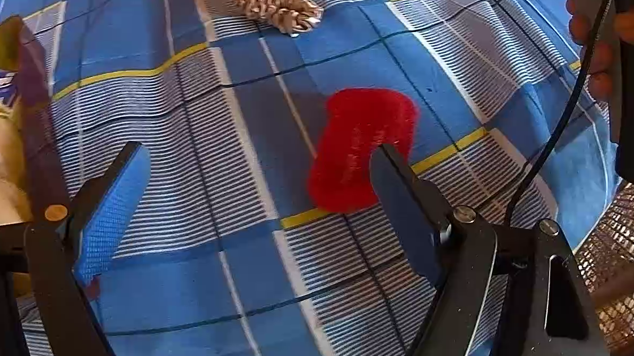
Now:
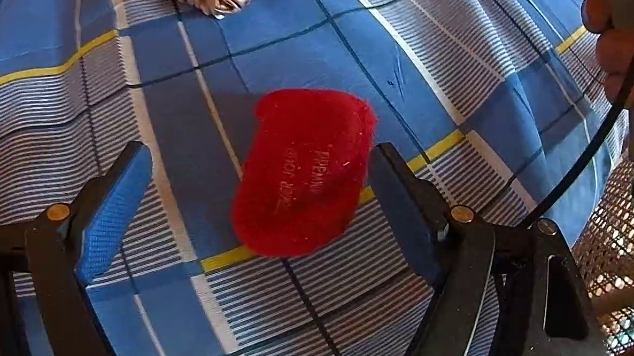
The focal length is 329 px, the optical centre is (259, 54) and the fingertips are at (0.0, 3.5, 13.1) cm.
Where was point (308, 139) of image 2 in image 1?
[369, 124]
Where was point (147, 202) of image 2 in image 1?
[236, 174]
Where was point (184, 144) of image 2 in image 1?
[268, 131]
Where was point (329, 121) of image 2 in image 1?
[383, 113]
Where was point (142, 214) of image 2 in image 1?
[232, 184]
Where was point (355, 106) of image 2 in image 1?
[403, 103]
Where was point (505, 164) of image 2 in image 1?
[522, 154]
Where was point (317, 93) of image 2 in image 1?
[374, 91]
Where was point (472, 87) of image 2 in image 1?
[494, 94]
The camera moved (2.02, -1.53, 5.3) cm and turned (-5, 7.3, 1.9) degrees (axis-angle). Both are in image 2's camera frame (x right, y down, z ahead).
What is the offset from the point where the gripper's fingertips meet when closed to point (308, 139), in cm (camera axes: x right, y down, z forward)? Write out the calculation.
In image 1: (369, 124)
Lens distortion: small
Corrected for the turn = (369, 124) rotated by (5, -7.3, -1.9) degrees = (325, 90)
Shift in y = 90 - 139 = -49 px
Pixels from centre = 90 - 54 = 36 px
Depth = (focal length · move down - pixels from centre · move ahead) / shift = (329 · (-1.53) - 36 · 5.3) / (-49) = (-503.37 - 190.8) / (-49) = -694.17 / (-49) = 14.2 cm
Right of the camera ≈ 2.2 cm
Down from the camera ≈ 3.8 cm
From the fingertips = (right, down, depth) - fingertips = (2.2, 3.8, 14.2) - (0.0, 3.5, 13.1) = (2.2, 0.3, 1.1) cm
Is that point where the fingertips would close? maybe
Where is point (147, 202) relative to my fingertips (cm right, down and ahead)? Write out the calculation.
In image 1: (236, 174)
Lens distortion: too large to triangulate
Depth by eye ≈ 14.8 cm
Right of the camera ≈ -5.7 cm
Down from the camera ≈ 7.5 cm
From the fingertips = (right, down, depth) - fingertips = (-5.7, 7.5, 14.8) - (0.0, 3.5, 13.1) = (-5.7, 4.0, 1.7) cm
Is that point where the fingertips would close? no
